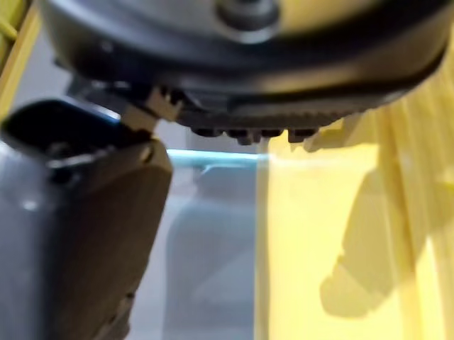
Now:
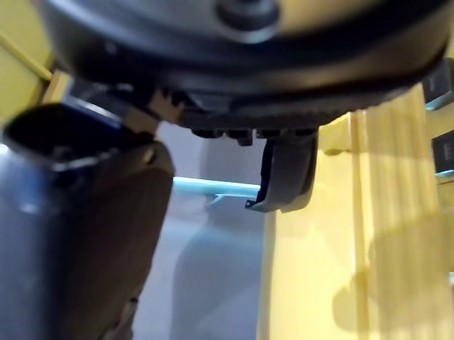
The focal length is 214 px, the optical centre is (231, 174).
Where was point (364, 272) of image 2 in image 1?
hidden
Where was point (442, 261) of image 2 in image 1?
out of view
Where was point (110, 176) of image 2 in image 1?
on the gripper
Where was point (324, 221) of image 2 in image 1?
hidden
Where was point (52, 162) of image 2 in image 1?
on the gripper
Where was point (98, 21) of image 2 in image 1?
moved
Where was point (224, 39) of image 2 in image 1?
moved
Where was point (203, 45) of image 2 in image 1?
moved
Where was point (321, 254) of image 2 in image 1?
hidden
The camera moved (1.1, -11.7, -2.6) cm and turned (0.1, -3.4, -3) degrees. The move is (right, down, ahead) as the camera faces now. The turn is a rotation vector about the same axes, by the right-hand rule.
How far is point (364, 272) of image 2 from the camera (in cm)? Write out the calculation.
In image 1: hidden, so can't triangulate
Depth by eye ≈ 11.7 cm
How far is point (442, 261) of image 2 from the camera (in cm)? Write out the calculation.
In image 1: out of view, so can't triangulate
Depth by eye ≈ 9.9 cm
